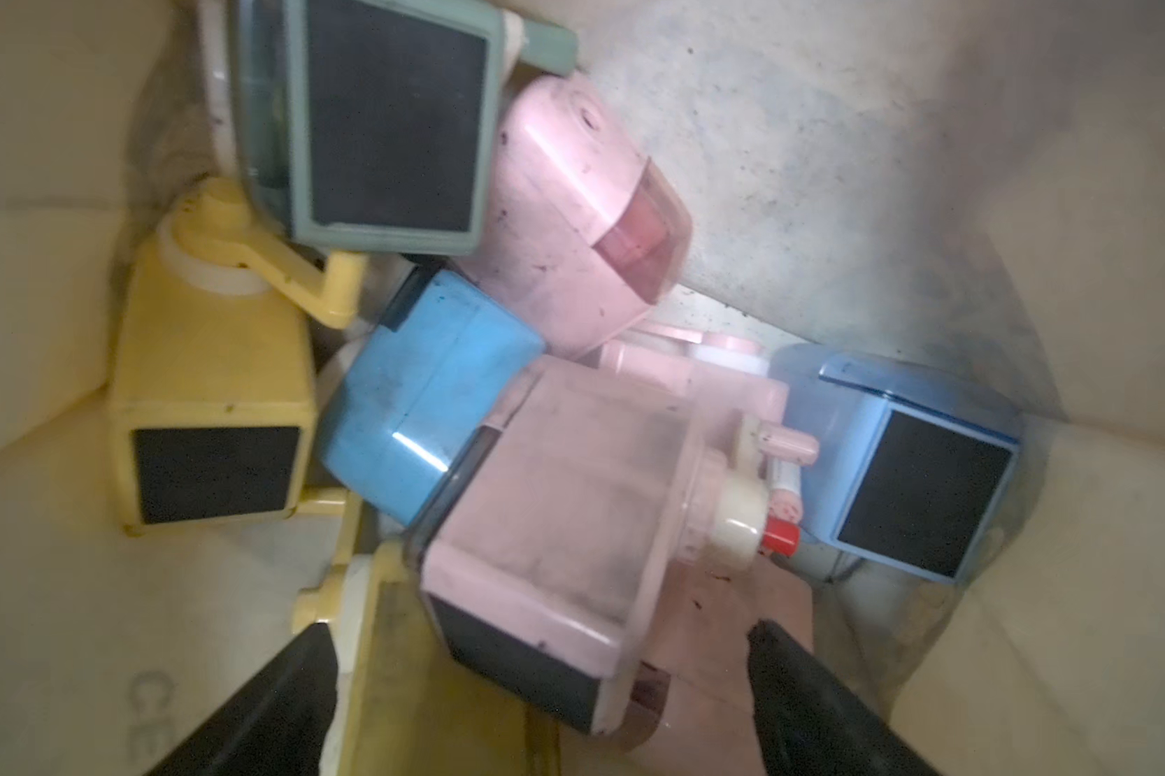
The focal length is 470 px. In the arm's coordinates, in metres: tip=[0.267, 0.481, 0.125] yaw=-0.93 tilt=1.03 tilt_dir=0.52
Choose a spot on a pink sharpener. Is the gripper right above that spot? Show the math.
Pink sharpener: at (547, 546)
Where the gripper would land: (540, 651)
Error right in the image ≈ 0.001 m
Error up in the image ≈ 0.018 m
Image right, in the arm's axes = (cos(yaw), sin(yaw)) = (cos(-0.93), sin(-0.93)) = (0.598, -0.802)
Image up, in the arm's axes = (-sin(yaw), cos(yaw)) = (0.802, 0.598)
Move = error right × image right + error up × image up = 0.001 × (0.598, -0.802) + 0.018 × (0.802, 0.598) = (0.015, 0.010) m
Target = tip + move = (0.267, 0.481) + (0.015, 0.010) = (0.282, 0.491) m
Distance to move = √(0.015² + 0.010²) = 0.018 m
Lined up (within 0.02 m)? 0.018 < 0.02, so yes
